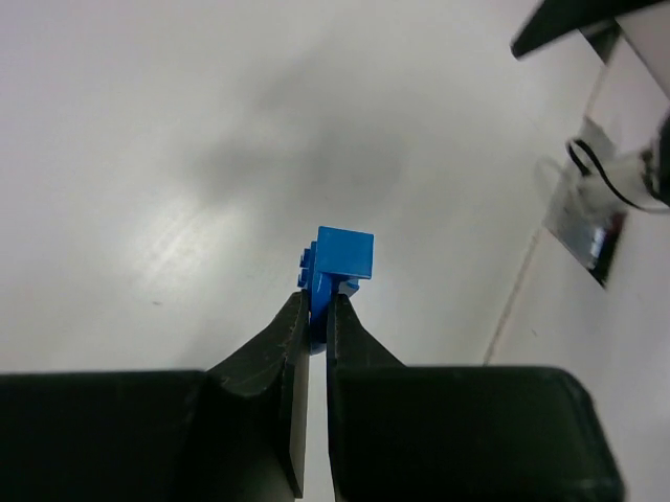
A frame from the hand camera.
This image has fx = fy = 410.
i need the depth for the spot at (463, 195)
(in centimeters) 43.7 centimeters
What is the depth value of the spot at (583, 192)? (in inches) 20.3 inches
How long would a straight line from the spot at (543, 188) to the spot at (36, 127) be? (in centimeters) 50.9 centimeters
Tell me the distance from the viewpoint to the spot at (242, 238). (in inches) 12.6 inches
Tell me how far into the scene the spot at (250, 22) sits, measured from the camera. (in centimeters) 35.4 centimeters
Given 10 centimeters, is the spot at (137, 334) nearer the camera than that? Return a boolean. false
